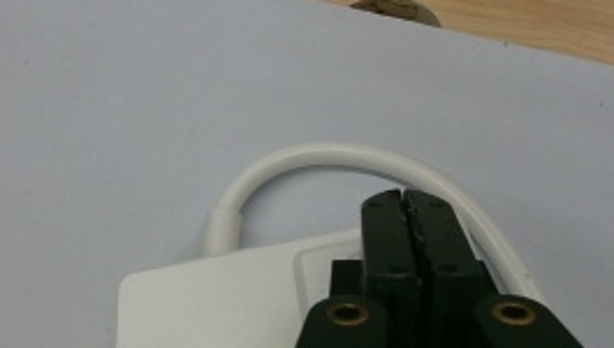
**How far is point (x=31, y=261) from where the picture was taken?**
About 6.2 inches

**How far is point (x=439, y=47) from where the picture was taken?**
About 7.5 inches

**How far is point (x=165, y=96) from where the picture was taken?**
About 7.5 inches

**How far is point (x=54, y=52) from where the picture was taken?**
About 8.3 inches

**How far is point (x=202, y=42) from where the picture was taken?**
About 8.1 inches

